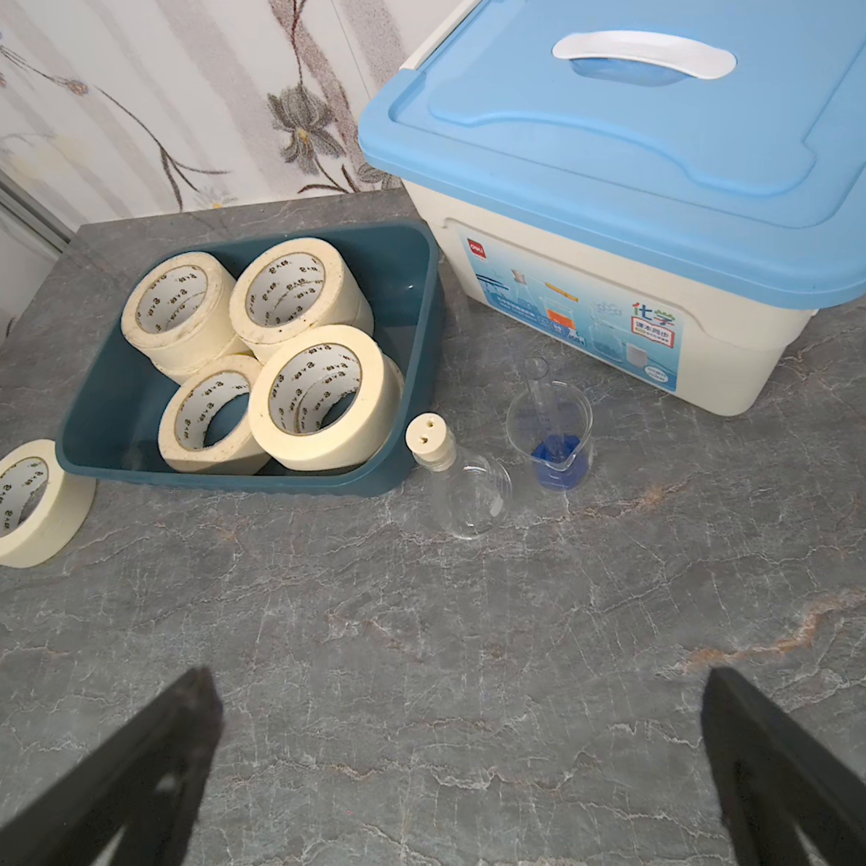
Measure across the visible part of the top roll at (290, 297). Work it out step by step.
Real size ≈ 12.3 cm
Opposite edges: (230, 313), (355, 281)
Size in pixels = sqrt((355 - 230)^2 + (313 - 281)^2) = 129 px
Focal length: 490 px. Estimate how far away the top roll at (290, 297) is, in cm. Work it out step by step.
Depth = focal length * real size / size in pixels = 490 * 12.3 / 129 = 46.7 cm
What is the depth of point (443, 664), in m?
0.35
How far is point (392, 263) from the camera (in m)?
0.49
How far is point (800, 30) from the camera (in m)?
0.27
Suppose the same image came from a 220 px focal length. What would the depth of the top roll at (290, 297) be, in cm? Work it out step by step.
Depth = focal length * real size / size in pixels = 220 * 12.3 / 129 = 21.0 cm
